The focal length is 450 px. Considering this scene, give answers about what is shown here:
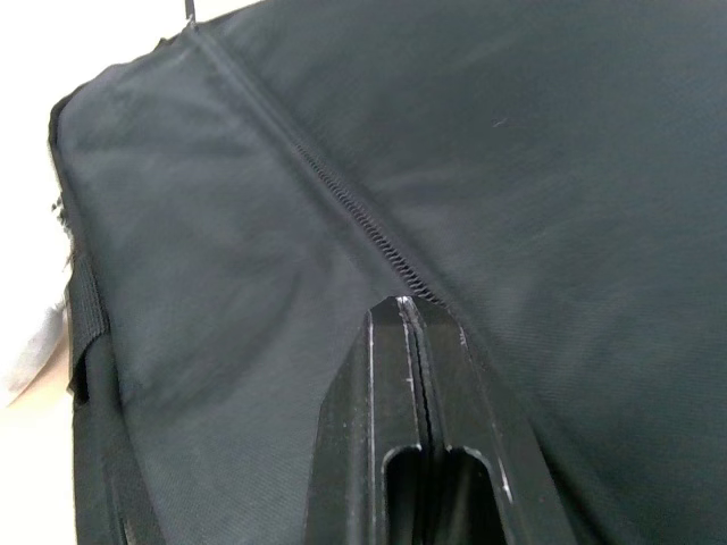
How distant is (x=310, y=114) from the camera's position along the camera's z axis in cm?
16.3

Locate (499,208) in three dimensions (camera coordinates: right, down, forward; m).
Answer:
(0.037, -0.017, 0.121)

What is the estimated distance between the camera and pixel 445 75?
15.3cm

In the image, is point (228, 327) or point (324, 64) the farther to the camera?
point (324, 64)

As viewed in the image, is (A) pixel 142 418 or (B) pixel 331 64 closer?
(A) pixel 142 418

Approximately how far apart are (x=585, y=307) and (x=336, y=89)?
115 millimetres

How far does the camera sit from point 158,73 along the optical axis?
0.707 feet

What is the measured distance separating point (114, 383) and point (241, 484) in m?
0.058

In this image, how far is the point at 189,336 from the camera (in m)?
0.134

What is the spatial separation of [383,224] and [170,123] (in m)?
0.116

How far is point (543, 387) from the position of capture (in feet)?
0.312

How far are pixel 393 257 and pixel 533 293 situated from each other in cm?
3.7

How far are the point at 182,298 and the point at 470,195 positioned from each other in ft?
0.310

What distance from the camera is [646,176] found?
0.117 m

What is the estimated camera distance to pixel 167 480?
4.52 inches

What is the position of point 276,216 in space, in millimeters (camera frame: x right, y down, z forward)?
(-28, -18, 145)

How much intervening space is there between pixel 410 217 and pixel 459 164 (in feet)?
0.075

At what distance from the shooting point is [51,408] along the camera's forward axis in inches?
6.30

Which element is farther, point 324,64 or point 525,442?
point 324,64

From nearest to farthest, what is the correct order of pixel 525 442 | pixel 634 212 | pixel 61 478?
pixel 525 442 < pixel 634 212 < pixel 61 478

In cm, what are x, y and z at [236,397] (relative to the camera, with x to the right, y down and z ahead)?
(-3.3, 3.4, 11.9)

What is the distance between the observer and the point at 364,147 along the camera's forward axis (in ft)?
0.480

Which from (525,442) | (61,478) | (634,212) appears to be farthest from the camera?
(61,478)
